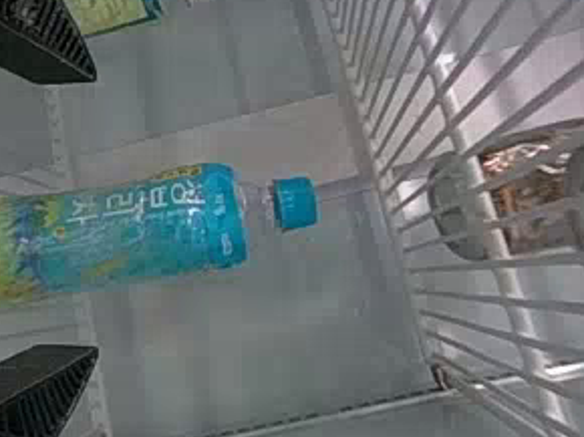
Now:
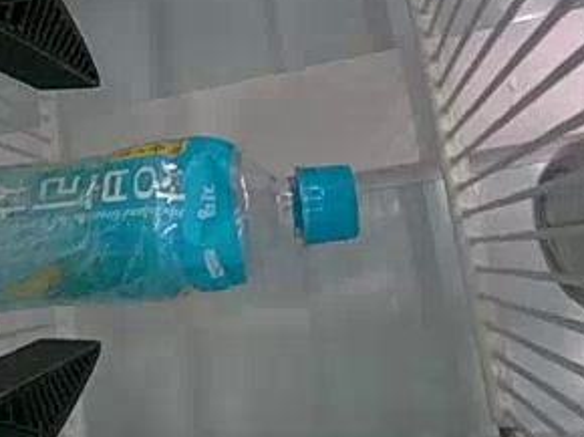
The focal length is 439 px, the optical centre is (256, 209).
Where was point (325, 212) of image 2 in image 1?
[295, 208]
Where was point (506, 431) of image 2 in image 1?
[435, 366]
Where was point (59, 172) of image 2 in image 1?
[116, 191]
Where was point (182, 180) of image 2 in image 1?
[202, 191]
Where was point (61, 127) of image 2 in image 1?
[70, 166]
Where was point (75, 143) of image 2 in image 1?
[84, 177]
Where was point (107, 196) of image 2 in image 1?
[154, 204]
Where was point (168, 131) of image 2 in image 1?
[161, 164]
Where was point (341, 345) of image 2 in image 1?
[311, 323]
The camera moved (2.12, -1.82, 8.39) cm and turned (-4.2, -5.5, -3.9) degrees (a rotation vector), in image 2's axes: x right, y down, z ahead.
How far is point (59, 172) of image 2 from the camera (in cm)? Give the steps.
In image 1: (116, 191)
Lens distortion: small
Without the rotation = (116, 191) rotated by (4.2, 5.5, 3.9) degrees = (163, 152)
Parallax in x = 163 − 59 = 104 px
Pixels from centre = 163 − 256 = -93 px
Depth = (focal length × move right − pixels from centre × move ahead) ÷ parallax = (439 × 2.12 − (-93) × 8.39) ÷ 104 = (930.68 − (-780.27)) ÷ 104 = 1710.95 ÷ 104 = 16.5 cm
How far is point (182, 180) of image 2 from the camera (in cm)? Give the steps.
In image 1: (202, 191)
Lens distortion: small
Without the rotation = (202, 191) rotated by (4.2, 5.5, 3.9) degrees = (247, 157)
Parallax in x = 247 − 182 = 65 px
Pixels from centre = 247 − 256 = -9 px
Depth = (focal length × move right − pixels from centre × move ahead) ÷ parallax = (439 × 2.12 − (-9) × 8.39) ÷ 65 = (930.68 − (-75.51)) ÷ 65 = 1006.19 ÷ 65 = 15.5 cm
